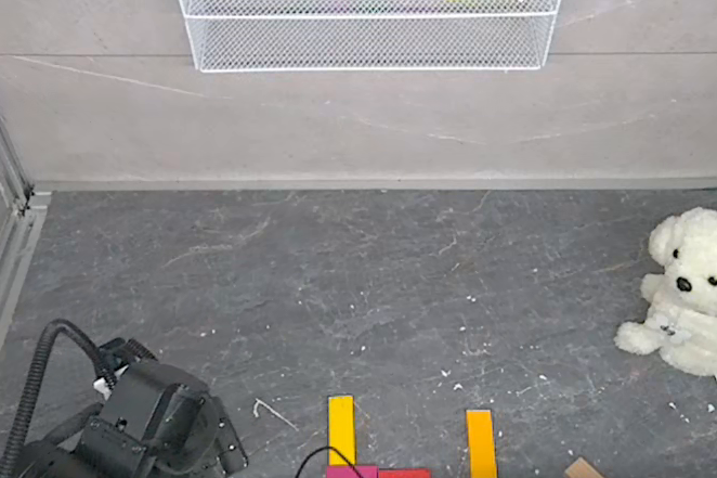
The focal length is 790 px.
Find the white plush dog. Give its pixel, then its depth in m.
(712, 304), 0.910 m
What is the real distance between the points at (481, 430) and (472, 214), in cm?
37.0
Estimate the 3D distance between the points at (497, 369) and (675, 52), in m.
0.503
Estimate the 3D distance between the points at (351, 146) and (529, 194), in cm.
28.5
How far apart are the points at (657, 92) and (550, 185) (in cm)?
21.0
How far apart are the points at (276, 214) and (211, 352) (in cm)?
25.7
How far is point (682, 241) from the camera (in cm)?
91.7
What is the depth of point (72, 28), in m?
1.059
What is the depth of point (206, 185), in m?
1.256
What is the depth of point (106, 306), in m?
1.093
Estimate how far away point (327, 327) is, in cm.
106.9
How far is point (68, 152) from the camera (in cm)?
122.3
